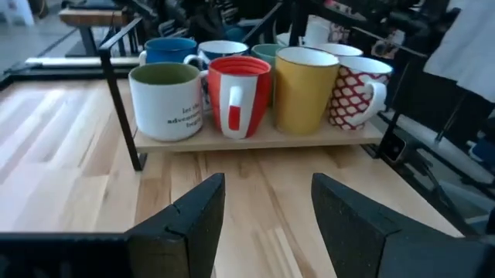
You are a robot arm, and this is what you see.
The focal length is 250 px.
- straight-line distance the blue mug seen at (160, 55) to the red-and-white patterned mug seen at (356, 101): 31.9 cm.
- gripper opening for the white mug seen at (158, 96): 9.3 cm.
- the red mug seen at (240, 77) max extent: 12.7 cm.
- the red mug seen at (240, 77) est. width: 8.3 cm.
